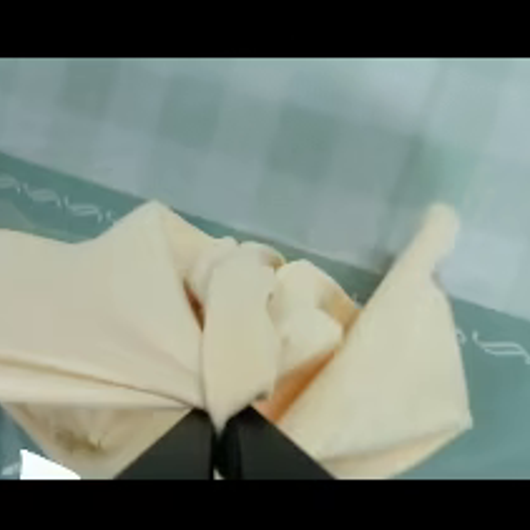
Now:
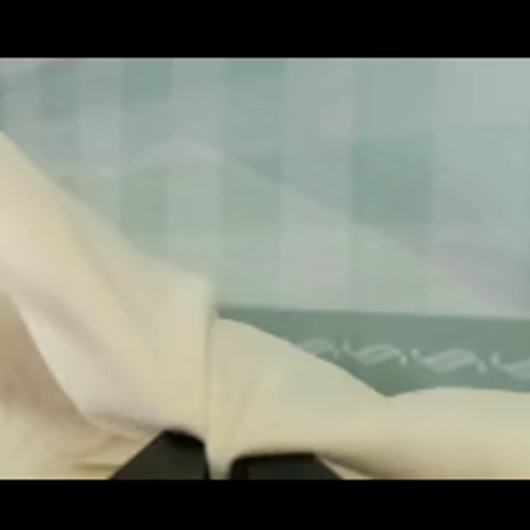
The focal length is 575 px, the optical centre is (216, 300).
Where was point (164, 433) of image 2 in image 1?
on the gripper
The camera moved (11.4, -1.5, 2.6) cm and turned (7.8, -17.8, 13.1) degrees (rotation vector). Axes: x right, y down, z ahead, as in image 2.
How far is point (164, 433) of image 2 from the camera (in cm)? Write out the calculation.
In image 1: it moves with the camera, so can't triangulate
Depth ~ 15.9 cm
